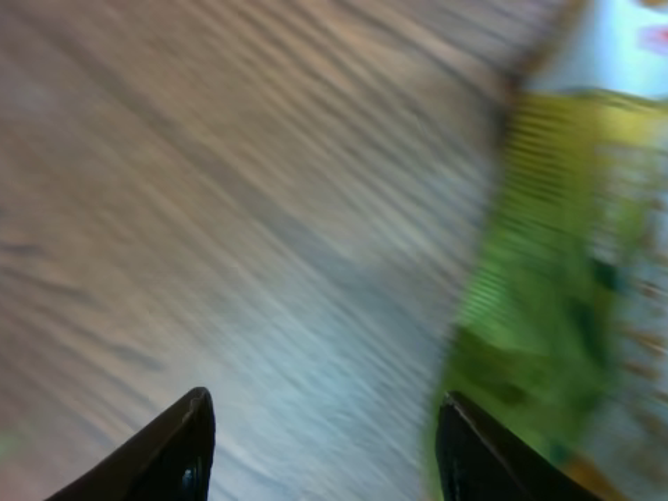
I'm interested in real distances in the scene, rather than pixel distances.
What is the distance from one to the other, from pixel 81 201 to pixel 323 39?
12.7 cm

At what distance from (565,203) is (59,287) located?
21.4cm

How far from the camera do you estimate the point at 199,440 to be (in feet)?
0.281

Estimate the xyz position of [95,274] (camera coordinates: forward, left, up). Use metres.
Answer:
(0.200, 0.107, -0.011)

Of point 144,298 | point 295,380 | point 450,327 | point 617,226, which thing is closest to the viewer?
point 617,226

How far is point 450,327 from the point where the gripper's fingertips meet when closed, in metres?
0.067

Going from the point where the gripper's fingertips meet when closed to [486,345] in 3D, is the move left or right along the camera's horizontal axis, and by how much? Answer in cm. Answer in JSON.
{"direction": "right", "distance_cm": 5.1}

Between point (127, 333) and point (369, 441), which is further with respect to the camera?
point (127, 333)

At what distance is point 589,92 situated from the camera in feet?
0.399

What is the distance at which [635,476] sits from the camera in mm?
132

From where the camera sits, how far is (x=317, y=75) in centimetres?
14.8

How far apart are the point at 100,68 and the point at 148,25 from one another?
0.094 ft

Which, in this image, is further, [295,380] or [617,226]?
[295,380]

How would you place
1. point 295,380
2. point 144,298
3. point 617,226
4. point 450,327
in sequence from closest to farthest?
point 617,226
point 450,327
point 295,380
point 144,298

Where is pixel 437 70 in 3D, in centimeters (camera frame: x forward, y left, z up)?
(13.6, -3.1, 5.4)

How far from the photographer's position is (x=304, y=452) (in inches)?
6.93

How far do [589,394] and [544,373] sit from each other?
0.013 meters

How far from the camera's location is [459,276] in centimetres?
14.4

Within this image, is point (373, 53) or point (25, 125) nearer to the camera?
point (373, 53)

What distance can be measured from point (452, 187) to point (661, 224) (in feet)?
0.180

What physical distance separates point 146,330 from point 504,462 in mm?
168

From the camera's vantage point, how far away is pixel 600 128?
0.397 feet

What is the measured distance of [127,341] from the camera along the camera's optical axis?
200mm

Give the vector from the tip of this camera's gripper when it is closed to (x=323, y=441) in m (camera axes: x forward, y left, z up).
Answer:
(0.077, 0.002, -0.039)

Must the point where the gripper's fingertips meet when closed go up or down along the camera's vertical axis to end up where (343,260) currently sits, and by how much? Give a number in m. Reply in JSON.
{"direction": "up", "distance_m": 0.031}

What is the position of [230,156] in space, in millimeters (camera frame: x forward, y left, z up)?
(165, 38, 35)

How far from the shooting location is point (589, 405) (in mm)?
133
